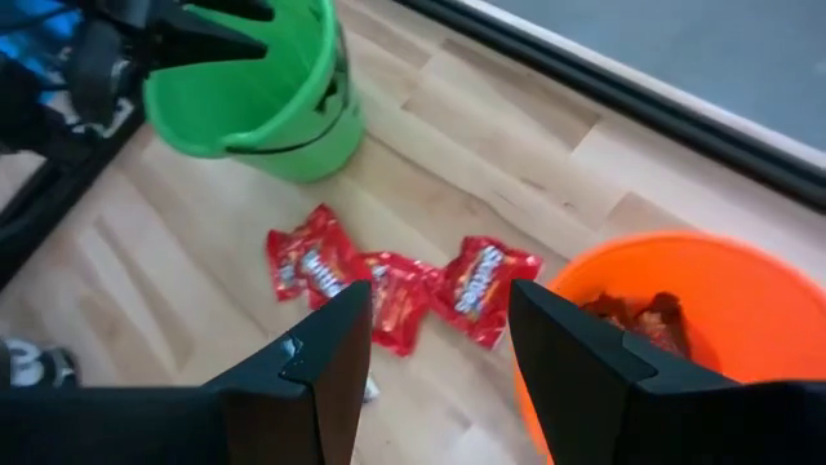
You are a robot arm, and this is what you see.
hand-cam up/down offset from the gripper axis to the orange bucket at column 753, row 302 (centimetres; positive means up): -5.7
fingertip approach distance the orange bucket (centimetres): 9.5
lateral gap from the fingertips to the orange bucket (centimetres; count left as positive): -16.9
